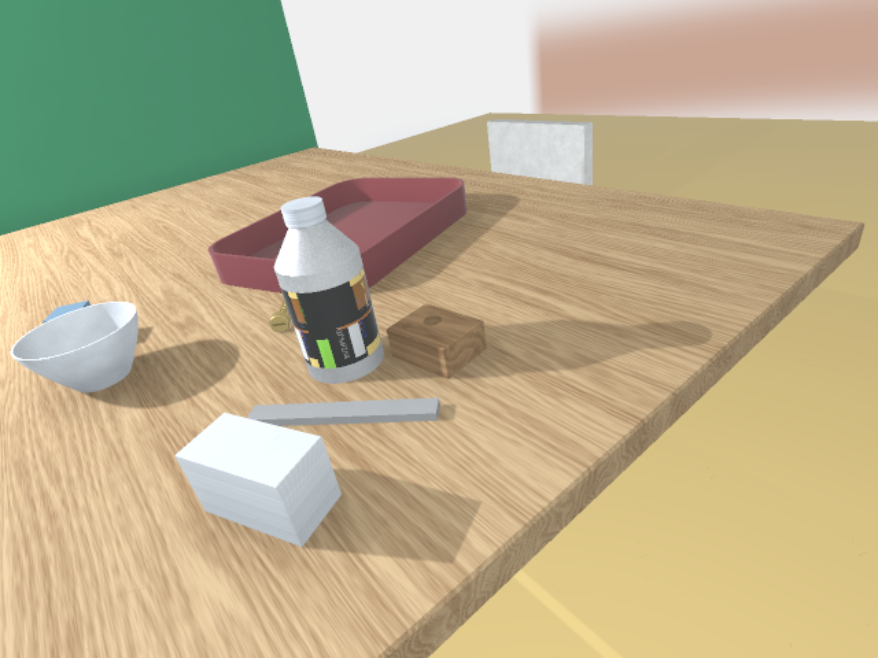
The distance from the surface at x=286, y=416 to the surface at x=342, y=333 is 3 in.
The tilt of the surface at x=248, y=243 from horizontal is 90°.
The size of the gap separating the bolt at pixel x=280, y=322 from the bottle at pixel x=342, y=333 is 2 in.
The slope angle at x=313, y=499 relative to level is 90°.
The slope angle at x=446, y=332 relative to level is 0°.
